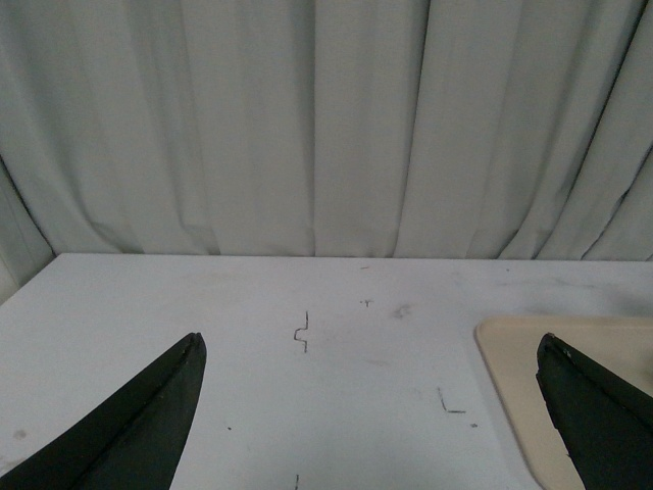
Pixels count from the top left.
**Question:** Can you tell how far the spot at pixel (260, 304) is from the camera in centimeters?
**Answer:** 52.3 cm

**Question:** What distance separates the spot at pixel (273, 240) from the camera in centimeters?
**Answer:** 59.2 cm

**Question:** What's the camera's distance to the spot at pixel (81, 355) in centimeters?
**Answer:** 44.8 cm

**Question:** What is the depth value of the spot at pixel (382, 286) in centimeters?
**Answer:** 55.8 cm

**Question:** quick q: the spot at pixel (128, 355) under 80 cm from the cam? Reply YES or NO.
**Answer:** YES

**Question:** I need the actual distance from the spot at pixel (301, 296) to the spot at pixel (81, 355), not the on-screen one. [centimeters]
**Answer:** 26.2 cm

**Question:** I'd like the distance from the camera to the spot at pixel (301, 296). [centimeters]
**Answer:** 53.7 cm

